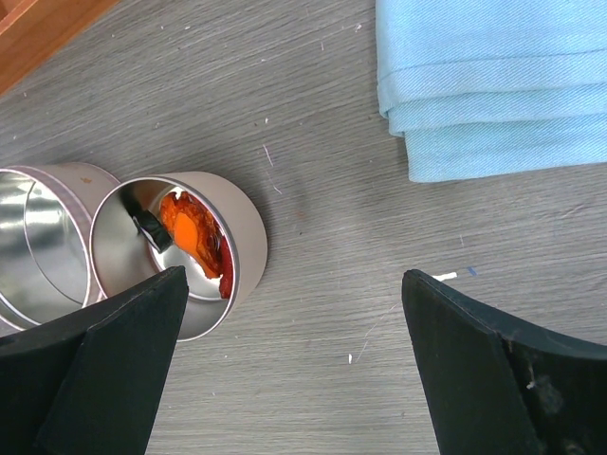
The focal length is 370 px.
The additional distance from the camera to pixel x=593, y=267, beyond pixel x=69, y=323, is 14.4 centimetres.
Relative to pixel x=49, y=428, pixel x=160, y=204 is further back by 20.9 centimetres.
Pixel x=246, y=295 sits 26.9 centimetres from the camera.
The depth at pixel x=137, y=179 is 23.5 centimetres.
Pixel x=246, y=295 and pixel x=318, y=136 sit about 12.4 centimetres from each other.
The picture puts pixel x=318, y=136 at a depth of 26.3 centimetres.
